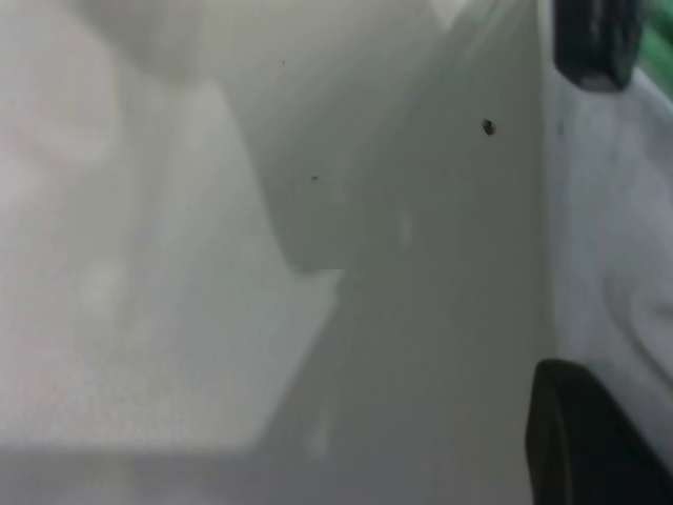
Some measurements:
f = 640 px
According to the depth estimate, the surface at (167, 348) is 5.8 inches from the camera.
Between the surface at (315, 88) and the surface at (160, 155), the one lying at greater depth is the surface at (315, 88).
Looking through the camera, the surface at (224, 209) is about 6.4 inches away.
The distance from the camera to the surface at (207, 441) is 5.7 inches.
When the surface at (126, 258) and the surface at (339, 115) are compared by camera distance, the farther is the surface at (339, 115).
